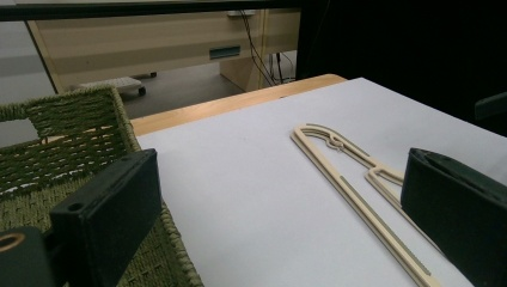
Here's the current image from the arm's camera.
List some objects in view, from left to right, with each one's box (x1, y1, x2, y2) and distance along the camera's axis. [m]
1. green woven basket: [0, 85, 203, 287]; 0.324 m
2. beige desk: [29, 8, 300, 92]; 1.190 m
3. beige desk: [132, 74, 346, 136]; 0.510 m
4. white paper sheet: [139, 79, 507, 287]; 0.328 m
5. beige plastic hanger: [291, 124, 440, 287]; 0.265 m

